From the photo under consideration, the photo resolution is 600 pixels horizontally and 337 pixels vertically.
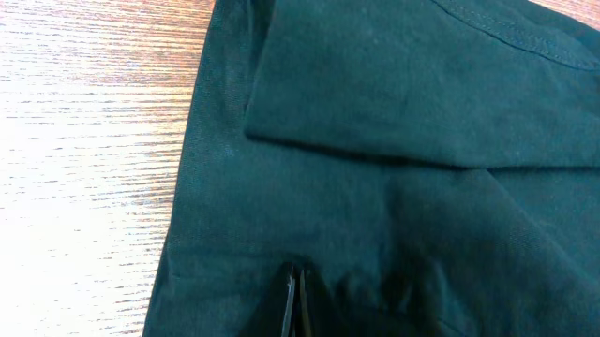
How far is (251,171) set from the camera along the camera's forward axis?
0.112m

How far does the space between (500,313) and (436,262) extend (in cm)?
3.5

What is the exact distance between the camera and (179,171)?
0.106 metres

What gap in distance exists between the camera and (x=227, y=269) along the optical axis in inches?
4.00

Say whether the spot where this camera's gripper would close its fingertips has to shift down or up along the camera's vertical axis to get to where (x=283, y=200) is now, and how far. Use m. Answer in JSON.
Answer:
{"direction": "up", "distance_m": 0.022}

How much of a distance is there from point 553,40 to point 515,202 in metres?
0.119

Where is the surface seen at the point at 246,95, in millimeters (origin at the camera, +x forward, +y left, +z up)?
(119, 21, 29)

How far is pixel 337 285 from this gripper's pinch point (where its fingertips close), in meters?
0.022

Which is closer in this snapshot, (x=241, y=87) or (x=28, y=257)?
(x=28, y=257)

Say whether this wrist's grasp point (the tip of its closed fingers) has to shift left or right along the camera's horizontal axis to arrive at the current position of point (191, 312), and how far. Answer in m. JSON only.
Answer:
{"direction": "left", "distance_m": 0.034}

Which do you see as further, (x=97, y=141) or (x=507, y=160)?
(x=507, y=160)

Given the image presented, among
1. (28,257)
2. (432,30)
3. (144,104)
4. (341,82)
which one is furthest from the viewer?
(432,30)

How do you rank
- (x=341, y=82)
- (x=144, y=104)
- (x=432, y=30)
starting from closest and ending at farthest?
(x=144, y=104), (x=341, y=82), (x=432, y=30)

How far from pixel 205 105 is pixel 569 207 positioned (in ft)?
0.601

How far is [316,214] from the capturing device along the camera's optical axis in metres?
0.114

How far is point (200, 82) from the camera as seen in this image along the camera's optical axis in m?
0.115

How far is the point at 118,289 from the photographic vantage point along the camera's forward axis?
92mm

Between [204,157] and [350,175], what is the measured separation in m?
0.057

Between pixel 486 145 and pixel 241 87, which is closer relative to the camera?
pixel 241 87

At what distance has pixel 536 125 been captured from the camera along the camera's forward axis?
0.159m

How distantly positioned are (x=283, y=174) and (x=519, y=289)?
0.111m

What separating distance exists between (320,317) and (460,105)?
131mm

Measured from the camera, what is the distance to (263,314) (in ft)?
0.206

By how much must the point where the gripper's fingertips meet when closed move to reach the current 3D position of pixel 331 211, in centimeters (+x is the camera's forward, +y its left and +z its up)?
(2.1, -1.3, 1.8)

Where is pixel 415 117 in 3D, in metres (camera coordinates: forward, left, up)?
(0.138, -0.052, 0.024)

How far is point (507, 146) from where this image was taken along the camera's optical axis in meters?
0.150

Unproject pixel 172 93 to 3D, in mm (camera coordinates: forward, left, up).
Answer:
(112, 47, 28)
